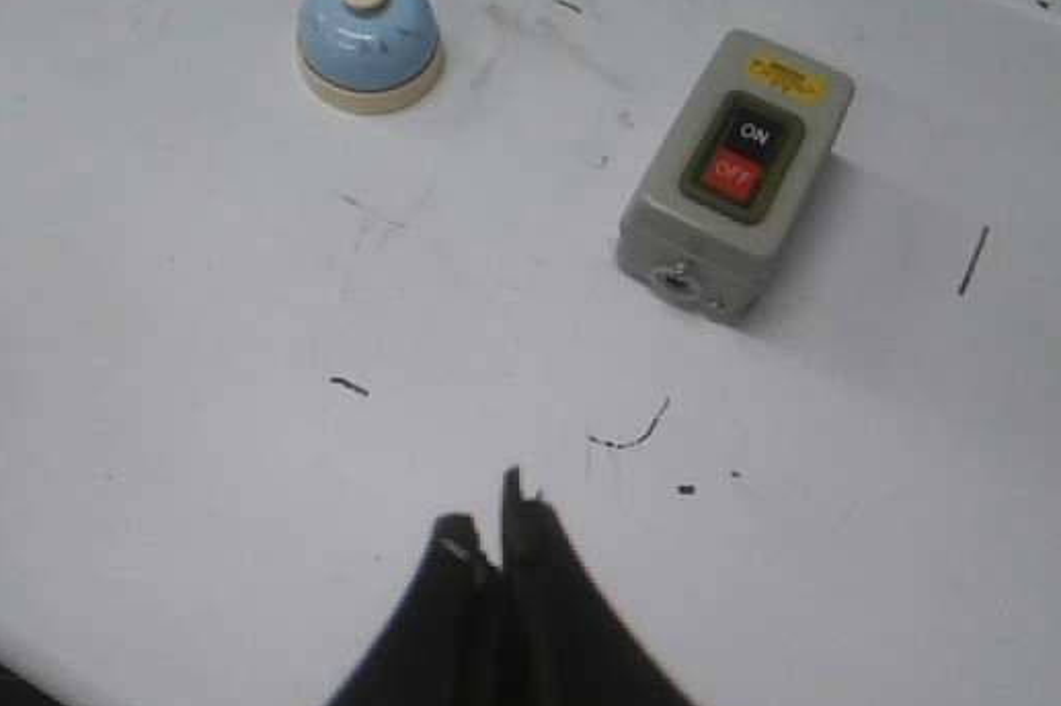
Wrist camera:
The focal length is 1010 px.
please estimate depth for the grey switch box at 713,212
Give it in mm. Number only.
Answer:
362
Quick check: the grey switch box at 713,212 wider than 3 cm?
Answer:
Yes.
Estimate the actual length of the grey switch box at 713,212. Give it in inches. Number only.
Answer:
4.2
